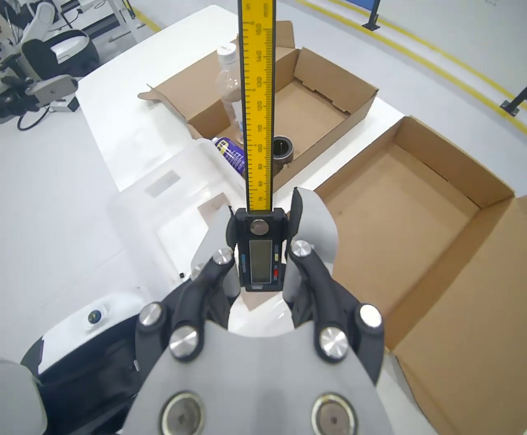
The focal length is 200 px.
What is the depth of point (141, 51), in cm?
63.8
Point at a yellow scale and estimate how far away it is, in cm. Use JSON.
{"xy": [257, 15], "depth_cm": 7.8}
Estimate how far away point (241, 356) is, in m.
0.055
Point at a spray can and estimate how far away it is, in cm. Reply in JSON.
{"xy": [231, 151], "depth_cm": 37.5}
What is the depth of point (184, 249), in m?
0.361
